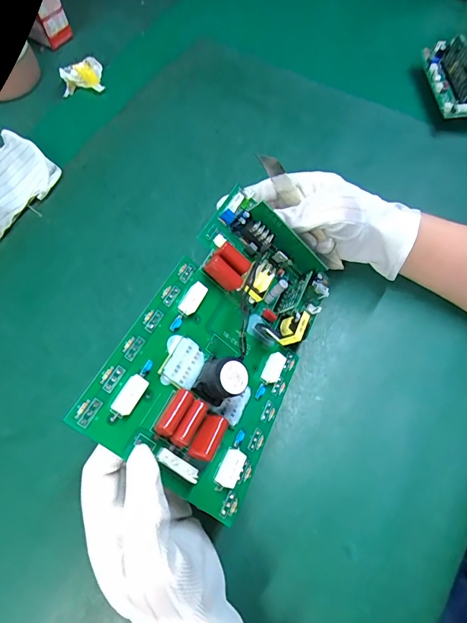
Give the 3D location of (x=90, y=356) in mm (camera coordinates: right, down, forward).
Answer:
(-134, 42, 360)

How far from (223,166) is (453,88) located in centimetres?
30.2

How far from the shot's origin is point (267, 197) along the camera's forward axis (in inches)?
13.50

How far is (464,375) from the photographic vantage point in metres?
0.351

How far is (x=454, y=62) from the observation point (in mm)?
456

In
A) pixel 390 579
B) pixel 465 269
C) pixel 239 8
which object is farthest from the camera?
pixel 239 8

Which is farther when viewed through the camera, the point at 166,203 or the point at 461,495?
the point at 166,203

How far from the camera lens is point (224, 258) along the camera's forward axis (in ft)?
0.921

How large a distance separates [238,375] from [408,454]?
0.185 metres

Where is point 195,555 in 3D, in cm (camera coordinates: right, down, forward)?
(-2.2, 14.5, 22.8)

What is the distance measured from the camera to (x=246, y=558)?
290mm

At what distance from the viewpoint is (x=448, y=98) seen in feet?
1.513

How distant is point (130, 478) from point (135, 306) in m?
0.196

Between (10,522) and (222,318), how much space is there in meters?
0.233

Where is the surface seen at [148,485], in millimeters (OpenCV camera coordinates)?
(-47, 95, 210)

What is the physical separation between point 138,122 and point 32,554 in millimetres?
462

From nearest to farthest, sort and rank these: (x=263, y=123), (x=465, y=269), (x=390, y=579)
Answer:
1. (x=390, y=579)
2. (x=465, y=269)
3. (x=263, y=123)

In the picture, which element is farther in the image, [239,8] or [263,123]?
[239,8]

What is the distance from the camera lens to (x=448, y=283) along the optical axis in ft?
1.156

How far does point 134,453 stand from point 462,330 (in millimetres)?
318

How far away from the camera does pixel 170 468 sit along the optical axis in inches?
8.89

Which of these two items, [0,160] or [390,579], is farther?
[0,160]

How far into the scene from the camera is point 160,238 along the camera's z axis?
0.413 meters
